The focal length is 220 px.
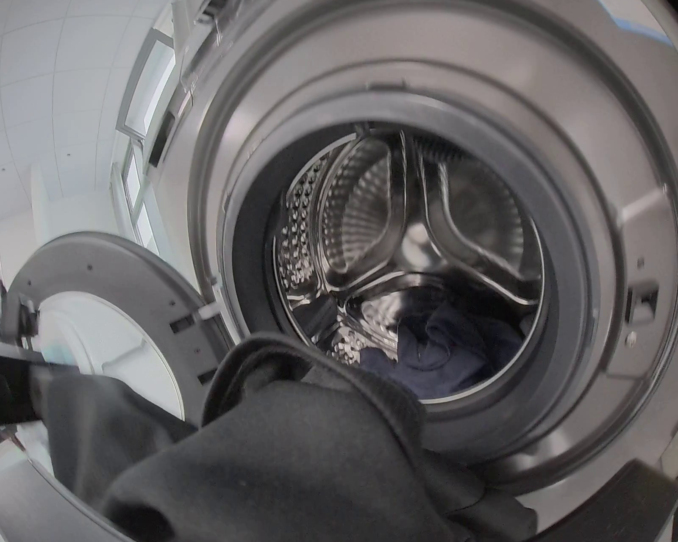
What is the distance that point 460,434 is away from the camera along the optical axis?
0.523ft

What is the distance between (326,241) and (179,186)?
0.338m

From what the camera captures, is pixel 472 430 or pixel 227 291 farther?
pixel 227 291

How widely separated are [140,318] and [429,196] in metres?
0.465

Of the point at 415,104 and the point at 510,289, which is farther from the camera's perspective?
the point at 510,289

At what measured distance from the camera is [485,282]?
35.3 centimetres

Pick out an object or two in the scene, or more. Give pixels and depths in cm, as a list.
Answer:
- drum (428, 218): 36.3 cm

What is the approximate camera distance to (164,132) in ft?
0.700

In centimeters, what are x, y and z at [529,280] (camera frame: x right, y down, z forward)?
(33.5, 1.0, 31.9)

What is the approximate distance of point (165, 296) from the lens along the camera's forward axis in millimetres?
222

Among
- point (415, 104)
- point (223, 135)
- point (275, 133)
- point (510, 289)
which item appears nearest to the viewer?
point (415, 104)

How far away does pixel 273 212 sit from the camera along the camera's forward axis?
0.235 m

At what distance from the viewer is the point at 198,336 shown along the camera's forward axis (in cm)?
23.6

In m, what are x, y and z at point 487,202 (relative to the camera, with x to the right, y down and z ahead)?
(0.253, -0.119, 0.329)

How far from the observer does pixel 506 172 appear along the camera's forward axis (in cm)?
8.3

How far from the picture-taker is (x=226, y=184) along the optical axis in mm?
196

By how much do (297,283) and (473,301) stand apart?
14.62 inches

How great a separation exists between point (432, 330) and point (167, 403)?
0.391 m
